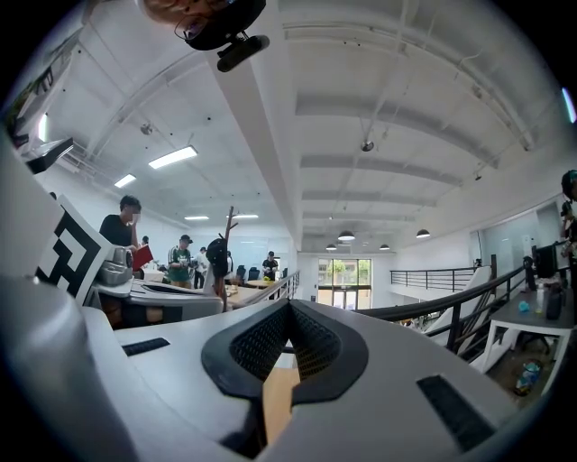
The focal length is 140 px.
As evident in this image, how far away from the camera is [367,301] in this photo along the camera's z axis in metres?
5.591

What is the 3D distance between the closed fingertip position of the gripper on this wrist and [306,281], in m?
6.570

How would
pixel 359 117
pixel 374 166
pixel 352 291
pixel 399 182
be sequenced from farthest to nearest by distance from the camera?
pixel 352 291
pixel 399 182
pixel 374 166
pixel 359 117

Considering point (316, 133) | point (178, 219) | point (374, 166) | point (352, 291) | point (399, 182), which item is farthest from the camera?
point (352, 291)

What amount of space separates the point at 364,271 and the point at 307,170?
543.1 cm

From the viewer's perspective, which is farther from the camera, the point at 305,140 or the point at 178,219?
the point at 178,219

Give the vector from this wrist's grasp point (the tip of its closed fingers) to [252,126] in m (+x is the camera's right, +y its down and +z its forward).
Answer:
(-0.245, -0.752, 0.634)

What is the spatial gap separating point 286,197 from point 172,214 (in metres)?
4.771

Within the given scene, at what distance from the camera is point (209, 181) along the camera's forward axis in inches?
132.29

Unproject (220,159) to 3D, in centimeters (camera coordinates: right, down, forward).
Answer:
(-159.9, -166.4, 263.6)

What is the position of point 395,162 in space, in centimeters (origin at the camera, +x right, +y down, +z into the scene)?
(254.2, -170.9, 260.4)

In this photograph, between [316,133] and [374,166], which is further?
[374,166]

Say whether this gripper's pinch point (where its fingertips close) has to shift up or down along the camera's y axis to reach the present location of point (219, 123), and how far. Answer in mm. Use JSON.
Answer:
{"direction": "up", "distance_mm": 1971}

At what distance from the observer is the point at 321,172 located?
3175 millimetres

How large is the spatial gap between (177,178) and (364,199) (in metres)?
5.665

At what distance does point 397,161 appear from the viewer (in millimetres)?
2567

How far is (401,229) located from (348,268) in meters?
3.228

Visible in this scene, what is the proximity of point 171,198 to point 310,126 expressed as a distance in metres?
5.112

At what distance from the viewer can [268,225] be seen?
475.4 centimetres

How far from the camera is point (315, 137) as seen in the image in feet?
7.419

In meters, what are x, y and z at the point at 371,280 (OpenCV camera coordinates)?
(3.823, 2.245, 5.671)

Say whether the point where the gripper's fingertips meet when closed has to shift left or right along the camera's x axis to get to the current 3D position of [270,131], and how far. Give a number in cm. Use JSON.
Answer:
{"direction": "left", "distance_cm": 13.6}

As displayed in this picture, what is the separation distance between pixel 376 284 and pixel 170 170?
8787 millimetres

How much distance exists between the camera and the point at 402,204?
3.925m

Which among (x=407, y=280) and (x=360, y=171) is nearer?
(x=360, y=171)

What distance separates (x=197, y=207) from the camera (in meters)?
4.586

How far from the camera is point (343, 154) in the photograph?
2614mm
